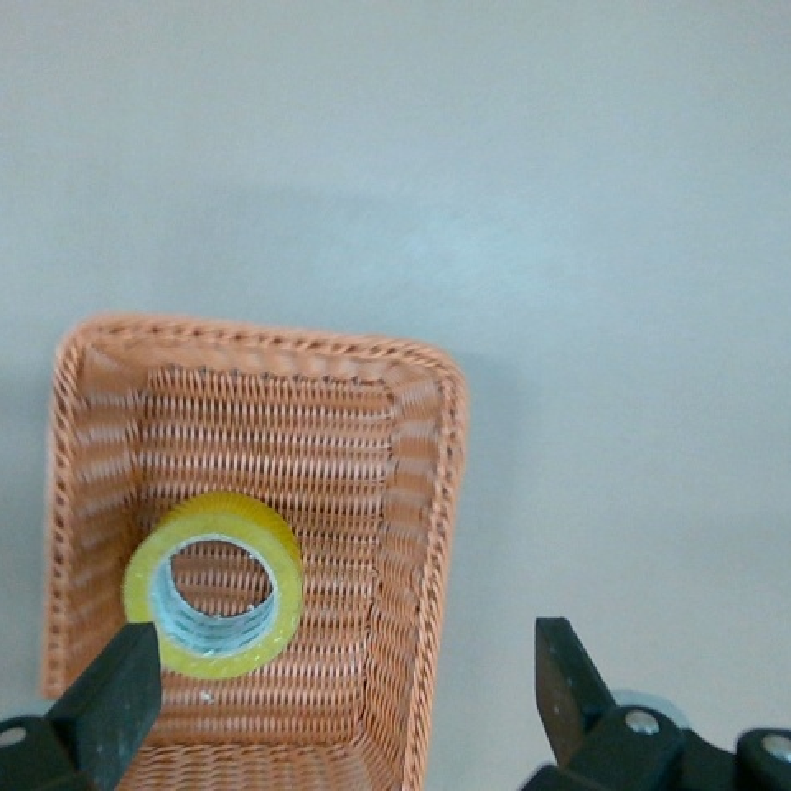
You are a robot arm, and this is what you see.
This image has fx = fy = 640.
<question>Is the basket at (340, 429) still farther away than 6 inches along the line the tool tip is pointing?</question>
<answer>yes</answer>
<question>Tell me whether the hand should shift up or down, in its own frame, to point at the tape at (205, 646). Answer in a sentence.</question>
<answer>For pointing at the tape at (205, 646), the required vertical shift in the gripper frame is down.</answer>
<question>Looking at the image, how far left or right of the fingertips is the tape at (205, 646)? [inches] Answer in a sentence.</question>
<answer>The left/right gap between the gripper fingers and the tape at (205, 646) measures 4 inches to the left.</answer>
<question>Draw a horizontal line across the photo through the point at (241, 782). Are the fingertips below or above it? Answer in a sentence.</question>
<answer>In the photo, the fingertips are above the point at (241, 782).</answer>
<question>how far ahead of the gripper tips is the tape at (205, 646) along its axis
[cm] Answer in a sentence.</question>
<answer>The gripper's remaining advance to be level with the tape at (205, 646) is 23 centimetres.</answer>
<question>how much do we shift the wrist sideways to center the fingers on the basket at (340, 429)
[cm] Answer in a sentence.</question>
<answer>To line the gripper up with the basket at (340, 429), it needs to move 2 centimetres to the left.</answer>
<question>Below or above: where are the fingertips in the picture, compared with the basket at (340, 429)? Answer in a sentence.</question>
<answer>In the picture, the fingertips are below the basket at (340, 429).</answer>
